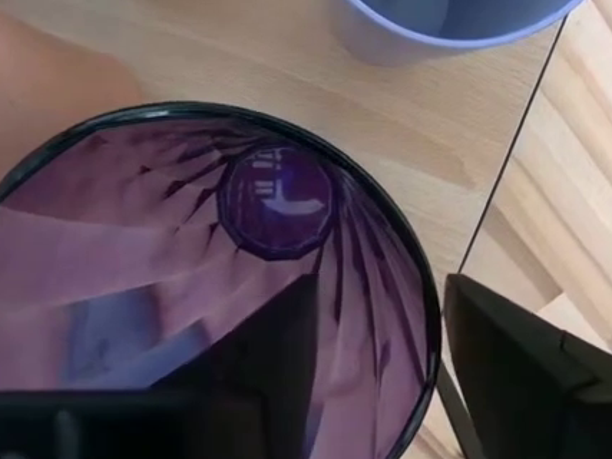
Assuming grippers parked at each side edge of the image and the closer one picks things up, will the right gripper pick up the purple cup seen at (x=423, y=6)?
A: yes B: no
-> A
When adding a border on one side to centre the purple cup seen at (x=423, y=6), which side is left without a border, left or right?
A: left B: right
-> A
